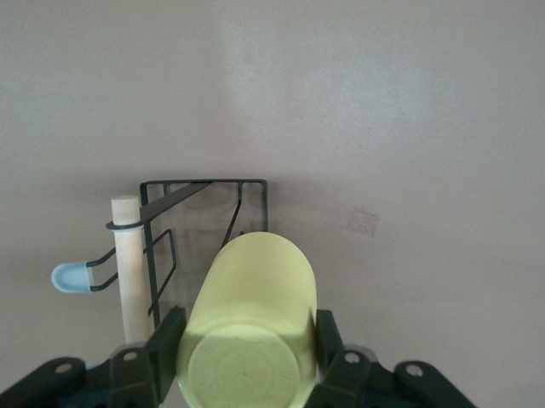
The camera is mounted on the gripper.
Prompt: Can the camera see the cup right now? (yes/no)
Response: Yes

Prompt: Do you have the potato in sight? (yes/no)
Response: No

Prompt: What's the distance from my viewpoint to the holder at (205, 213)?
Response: Around 0.352 m.

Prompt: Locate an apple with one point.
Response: I can't tell, because I don't see any apple.

